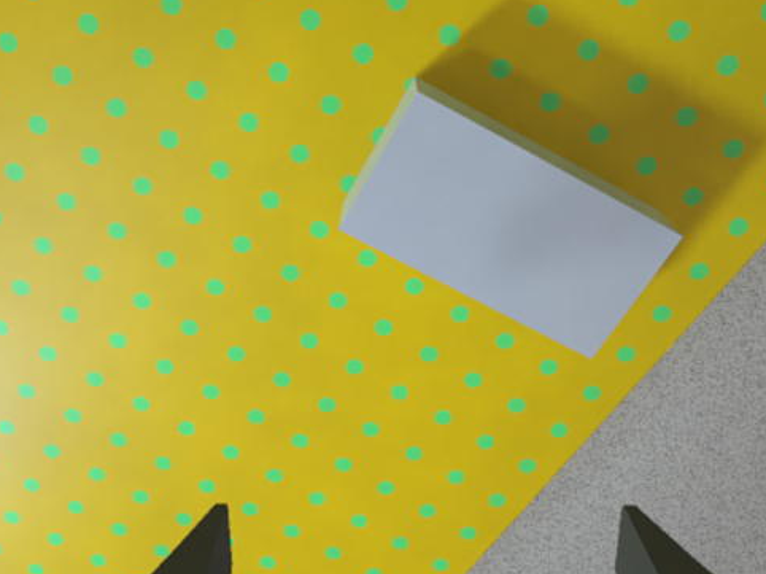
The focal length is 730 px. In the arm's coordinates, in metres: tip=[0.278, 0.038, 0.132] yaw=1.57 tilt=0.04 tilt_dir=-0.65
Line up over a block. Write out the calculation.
Block: pixel (506, 220)
Spot straight below the gripper: (409, 296)
Gap right in the image ≈ 0.028 m
Gap up in the image ≈ 0.038 m
Image right, in the arm's axes = (cos(yaw), sin(yaw)) = (cos(1.57), sin(1.57)) = (0.001, 1.000)
Image up, in the arm's axes = (-sin(yaw), cos(yaw)) = (-1.000, 0.001)
Move = gap right × image right + gap up × image up = 0.028 × (0.001, 1.000) + 0.038 × (-1.000, 0.001) = (-0.038, 0.028) m
Target = tip + move = (0.278, 0.038) + (-0.038, 0.028) = (0.240, 0.066) m
Length of the move = √((-0.038)² + 0.028²) = 0.047 m
Already lined up (within 0.02 m)? 0.047 ≥ 0.02, so no
